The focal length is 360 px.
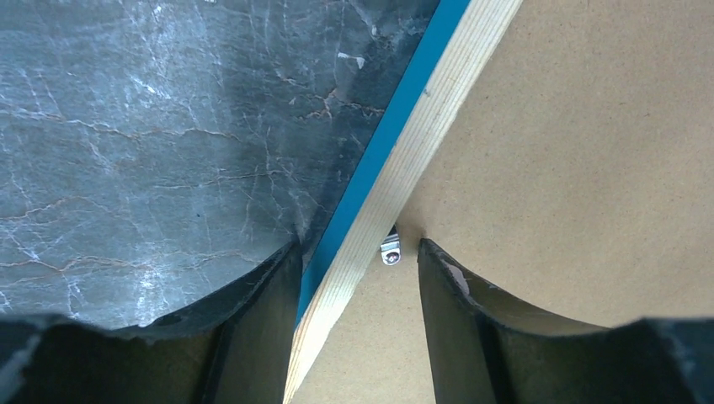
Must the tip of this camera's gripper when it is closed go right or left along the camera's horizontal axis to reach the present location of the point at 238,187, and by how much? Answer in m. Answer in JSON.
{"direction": "left", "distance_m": 0.043}

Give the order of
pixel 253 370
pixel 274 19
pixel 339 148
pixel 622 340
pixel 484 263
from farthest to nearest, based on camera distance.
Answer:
pixel 484 263 > pixel 339 148 > pixel 274 19 > pixel 253 370 > pixel 622 340

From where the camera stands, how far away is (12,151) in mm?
110

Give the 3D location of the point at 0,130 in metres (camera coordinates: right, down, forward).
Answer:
(-0.107, -0.022, 0.107)

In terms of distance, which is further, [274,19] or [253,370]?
[274,19]

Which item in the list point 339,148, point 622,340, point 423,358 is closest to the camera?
point 622,340

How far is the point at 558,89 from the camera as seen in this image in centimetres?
13.7

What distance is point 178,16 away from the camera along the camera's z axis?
0.102 m

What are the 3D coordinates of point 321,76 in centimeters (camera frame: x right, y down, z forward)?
(-1.4, -4.1, 11.8)

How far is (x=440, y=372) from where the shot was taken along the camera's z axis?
101mm

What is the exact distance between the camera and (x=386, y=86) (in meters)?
0.124

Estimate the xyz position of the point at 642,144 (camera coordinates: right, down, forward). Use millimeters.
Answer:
(125, -26, 160)

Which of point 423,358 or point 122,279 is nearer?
point 122,279

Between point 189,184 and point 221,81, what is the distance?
3.9 centimetres

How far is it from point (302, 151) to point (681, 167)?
17.9cm

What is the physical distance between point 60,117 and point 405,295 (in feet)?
0.490

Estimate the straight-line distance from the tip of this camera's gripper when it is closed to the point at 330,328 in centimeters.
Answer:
4.2

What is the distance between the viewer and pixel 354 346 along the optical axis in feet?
0.621

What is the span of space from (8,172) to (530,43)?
17.5cm

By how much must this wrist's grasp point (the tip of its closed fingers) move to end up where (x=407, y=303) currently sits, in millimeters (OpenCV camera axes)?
(24, 31, 31)

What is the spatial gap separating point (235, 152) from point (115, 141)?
3.6 cm

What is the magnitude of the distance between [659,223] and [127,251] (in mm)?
251

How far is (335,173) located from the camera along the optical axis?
0.450 ft

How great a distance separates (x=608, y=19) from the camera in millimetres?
127

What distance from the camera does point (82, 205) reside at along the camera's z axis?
124 millimetres

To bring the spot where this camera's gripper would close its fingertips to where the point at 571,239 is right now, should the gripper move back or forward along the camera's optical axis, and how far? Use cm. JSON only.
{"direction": "forward", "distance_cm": 3.3}

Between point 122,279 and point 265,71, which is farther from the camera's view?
point 122,279
